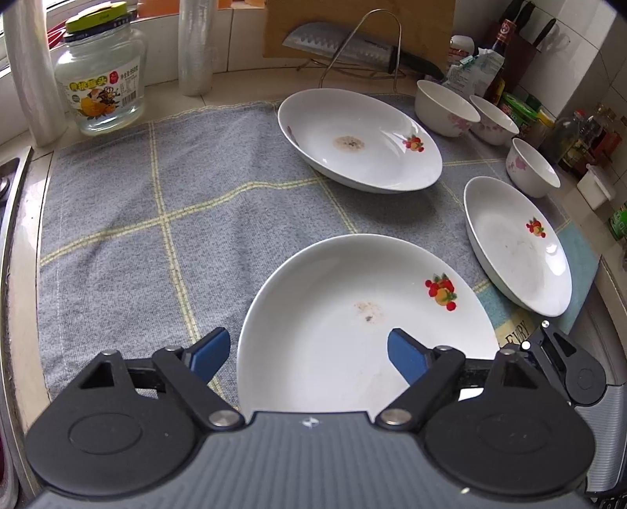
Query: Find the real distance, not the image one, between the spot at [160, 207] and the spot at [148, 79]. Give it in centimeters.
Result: 26.4 cm
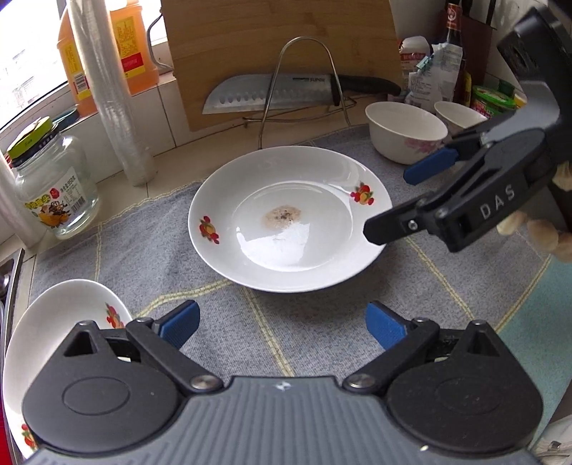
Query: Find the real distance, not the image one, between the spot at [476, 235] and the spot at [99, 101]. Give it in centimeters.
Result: 37.0 cm
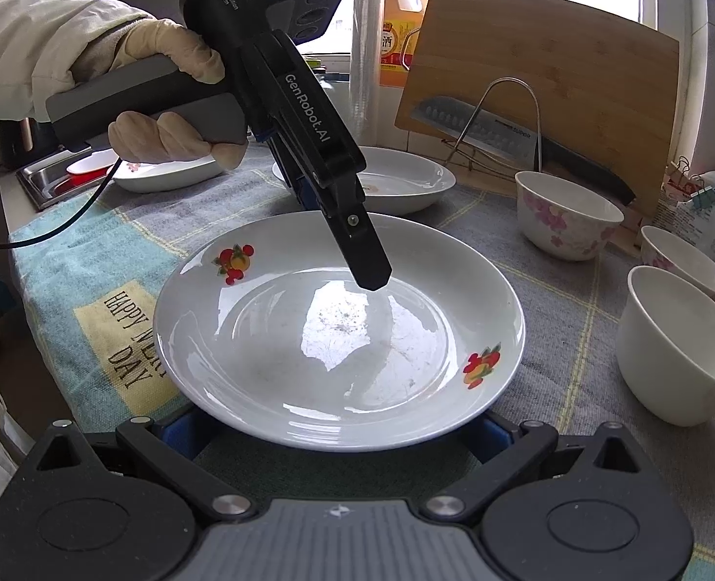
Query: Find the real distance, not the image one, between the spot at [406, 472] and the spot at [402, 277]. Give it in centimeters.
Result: 11.0 cm
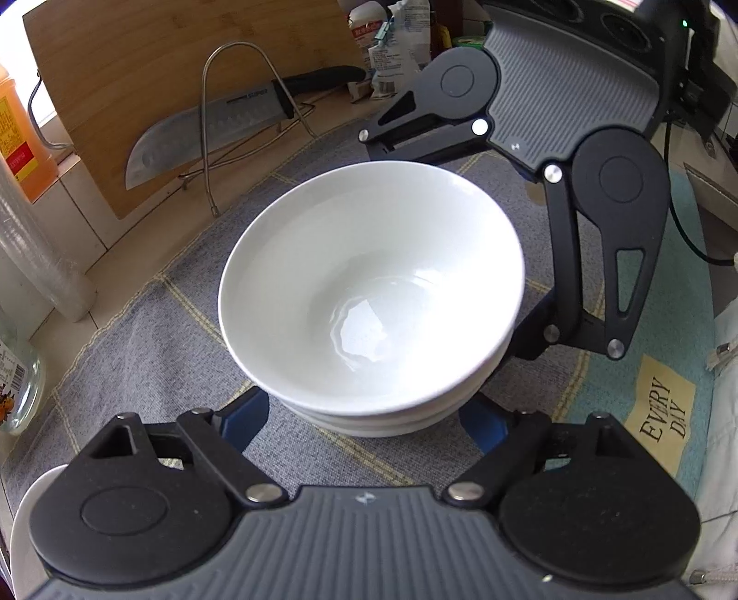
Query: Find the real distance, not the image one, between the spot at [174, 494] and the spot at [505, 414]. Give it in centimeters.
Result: 10.2 cm
